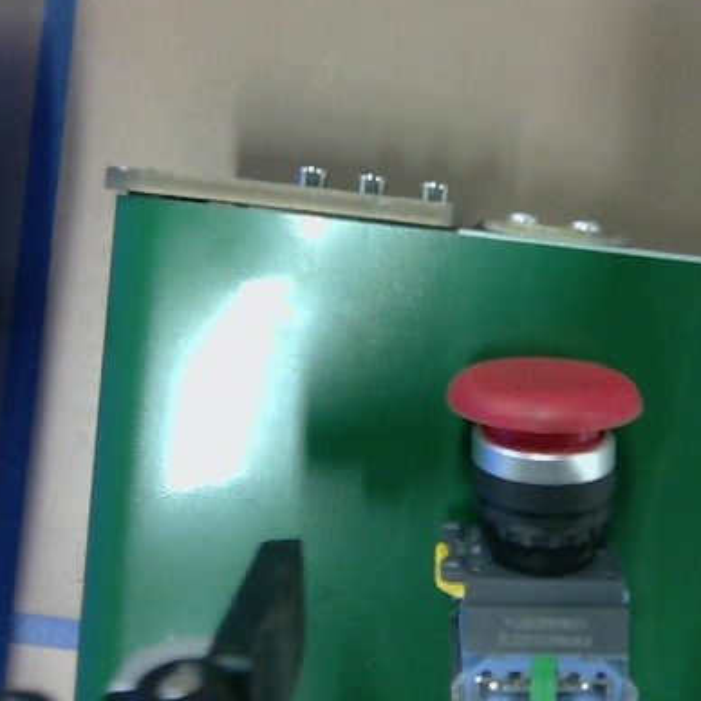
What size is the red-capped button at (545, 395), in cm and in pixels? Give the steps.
Actual size ≈ 4.3 cm
Edges: (448, 392), (640, 398)
Size in pixels = √((640 − 448)² + (398 − 392)²) = 192 px
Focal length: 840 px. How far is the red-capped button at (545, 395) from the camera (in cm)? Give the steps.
Distance from the camera = focal length × actual size / size in pixels = 840 × 4.3 / 192 = 18.8 cm
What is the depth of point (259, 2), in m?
0.255
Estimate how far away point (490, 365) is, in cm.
18.9
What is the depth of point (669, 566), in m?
0.194
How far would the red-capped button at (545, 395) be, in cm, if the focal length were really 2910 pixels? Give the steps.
Distance from the camera = focal length × actual size / size in pixels = 2910 × 4.3 / 192 = 65.2 cm
